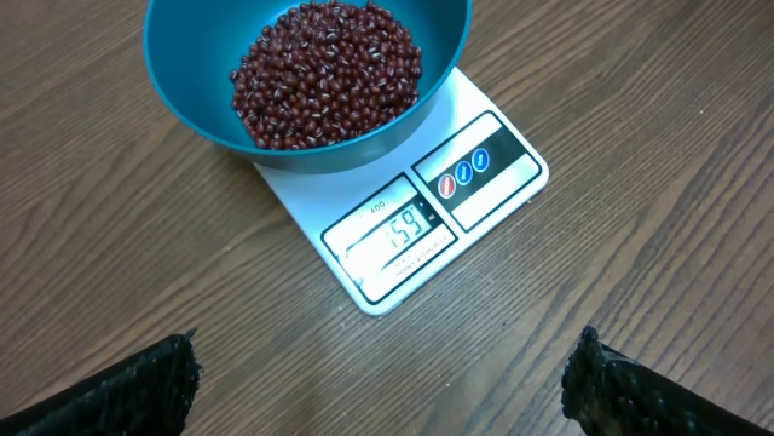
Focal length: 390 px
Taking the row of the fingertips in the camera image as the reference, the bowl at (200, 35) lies above it.
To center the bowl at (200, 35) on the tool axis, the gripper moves 4 in to the left and 3 in up.
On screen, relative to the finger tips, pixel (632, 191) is higher.
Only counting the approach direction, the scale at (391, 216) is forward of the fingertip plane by 6 in.
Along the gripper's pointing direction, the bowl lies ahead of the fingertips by 7 in.
